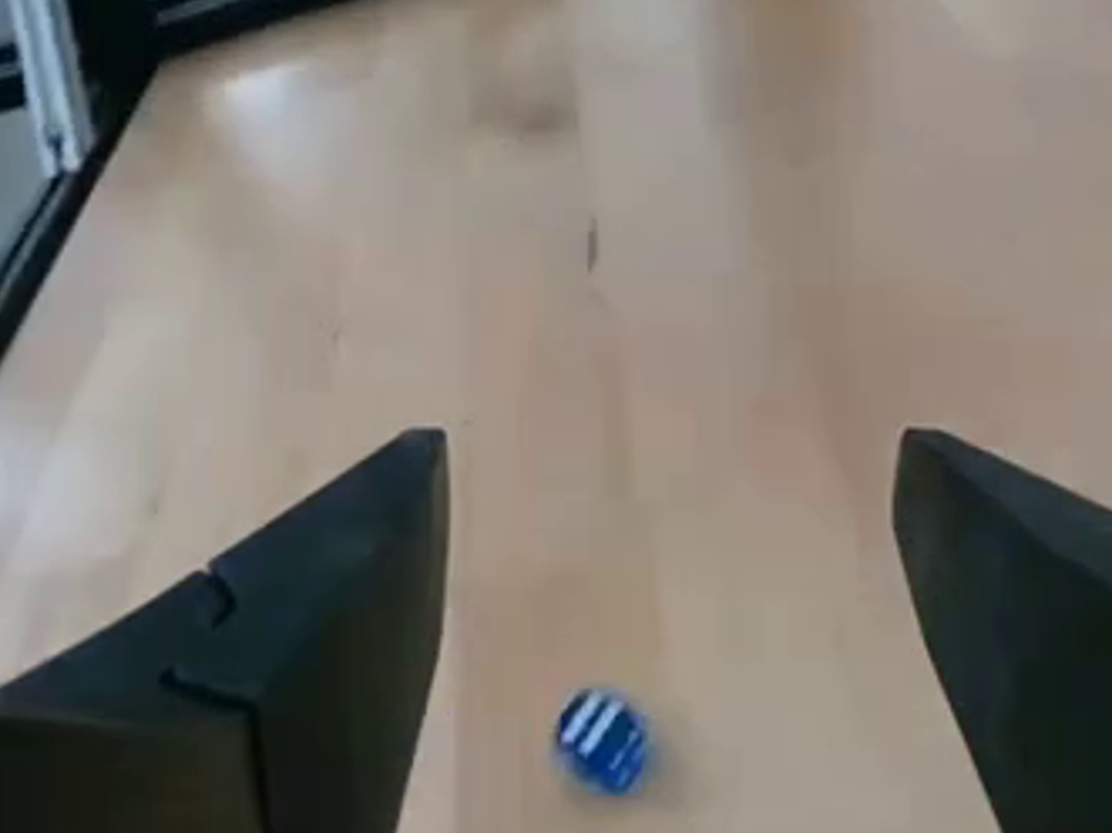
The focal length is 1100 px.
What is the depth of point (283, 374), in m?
0.35
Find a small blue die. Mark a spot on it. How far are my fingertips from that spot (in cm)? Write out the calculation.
Where the fingertips would meet: at (689, 475), depth ≈ 10.9 cm
Small blue die: at (599, 720), depth ≈ 20.8 cm
Forward = object depth - fingertip depth = 20.8 - 10.9 = 9.9 cm
Right of the fingertips ≈ -0.7 cm
Down from the fingertips ≈ 6.4 cm
Distance = √(forward² + right² + down²) = √(9.9² + (-0.7)² + 6.4²) = 11.8 cm
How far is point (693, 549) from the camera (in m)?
0.25
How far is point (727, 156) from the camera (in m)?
0.37
